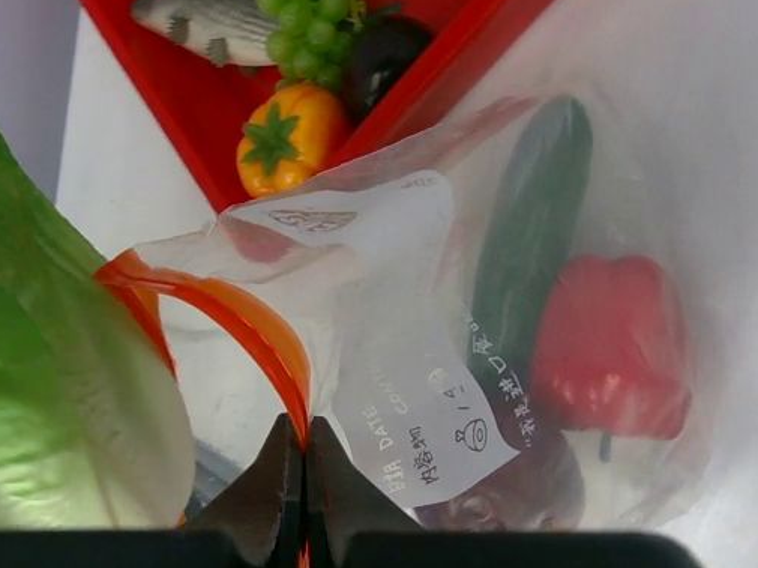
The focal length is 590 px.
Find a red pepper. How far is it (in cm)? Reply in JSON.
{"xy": [610, 370], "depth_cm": 28.8}
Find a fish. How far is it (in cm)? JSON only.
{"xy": [216, 20], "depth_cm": 41.4}
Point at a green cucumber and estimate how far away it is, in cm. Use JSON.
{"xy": [539, 197], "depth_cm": 30.9}
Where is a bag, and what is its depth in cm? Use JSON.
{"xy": [506, 227], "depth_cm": 30.4}
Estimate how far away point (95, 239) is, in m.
0.59
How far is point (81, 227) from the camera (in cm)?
59.9
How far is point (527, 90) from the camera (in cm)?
33.9
